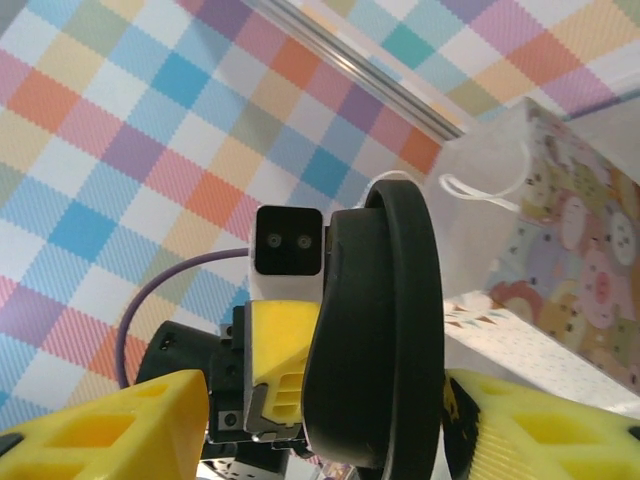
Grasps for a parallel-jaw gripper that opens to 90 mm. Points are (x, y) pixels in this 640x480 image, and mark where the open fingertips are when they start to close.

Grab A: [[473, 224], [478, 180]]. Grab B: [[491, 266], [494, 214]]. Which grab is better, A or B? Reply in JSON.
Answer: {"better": "A", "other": "finger_hits_object"}

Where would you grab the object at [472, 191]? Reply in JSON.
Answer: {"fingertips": [[477, 226], [490, 179]]}

